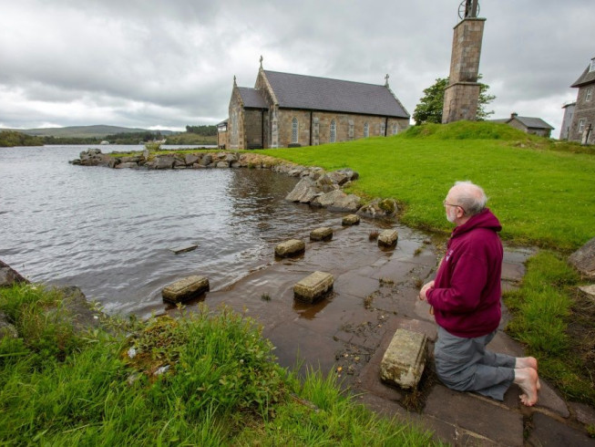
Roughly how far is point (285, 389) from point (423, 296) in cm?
186

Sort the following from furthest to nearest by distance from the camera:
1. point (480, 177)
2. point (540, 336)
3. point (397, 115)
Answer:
point (397, 115), point (480, 177), point (540, 336)

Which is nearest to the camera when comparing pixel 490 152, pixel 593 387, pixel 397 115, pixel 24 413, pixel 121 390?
pixel 24 413

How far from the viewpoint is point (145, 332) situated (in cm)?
342

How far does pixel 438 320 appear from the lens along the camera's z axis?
3.43m

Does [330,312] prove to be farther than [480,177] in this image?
No

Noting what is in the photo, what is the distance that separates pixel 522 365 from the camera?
10.7 feet

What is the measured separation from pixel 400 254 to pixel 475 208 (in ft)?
15.4

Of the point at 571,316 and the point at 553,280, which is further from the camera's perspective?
the point at 553,280

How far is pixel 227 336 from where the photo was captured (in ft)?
10.4

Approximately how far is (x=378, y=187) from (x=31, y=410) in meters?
14.1

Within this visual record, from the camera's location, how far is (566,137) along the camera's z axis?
53473 mm

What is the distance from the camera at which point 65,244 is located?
9427 millimetres

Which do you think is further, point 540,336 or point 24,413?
point 540,336

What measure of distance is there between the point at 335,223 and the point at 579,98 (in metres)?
52.0

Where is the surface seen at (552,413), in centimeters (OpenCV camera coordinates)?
(254, 189, 298)

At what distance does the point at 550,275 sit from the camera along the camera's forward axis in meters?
5.80

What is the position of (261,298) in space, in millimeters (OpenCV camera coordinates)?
(-682, 1407, 5627)

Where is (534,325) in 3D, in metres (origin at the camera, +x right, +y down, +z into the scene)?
(3.34, 1.43, 4.23)

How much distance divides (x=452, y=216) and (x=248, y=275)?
15.4 feet

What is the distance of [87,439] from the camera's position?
2.04m

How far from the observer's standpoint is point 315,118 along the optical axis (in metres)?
45.4

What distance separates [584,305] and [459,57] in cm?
2807
